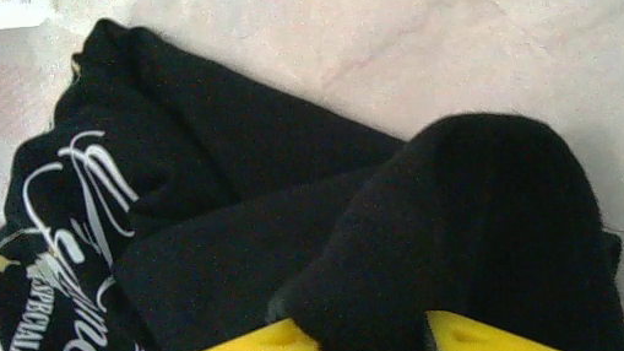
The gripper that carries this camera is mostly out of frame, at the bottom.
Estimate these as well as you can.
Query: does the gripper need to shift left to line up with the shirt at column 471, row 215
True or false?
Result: False.
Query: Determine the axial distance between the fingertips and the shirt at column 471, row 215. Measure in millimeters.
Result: The fingertips would draw level with the shirt at column 471, row 215 after a forward move of 25 millimeters.
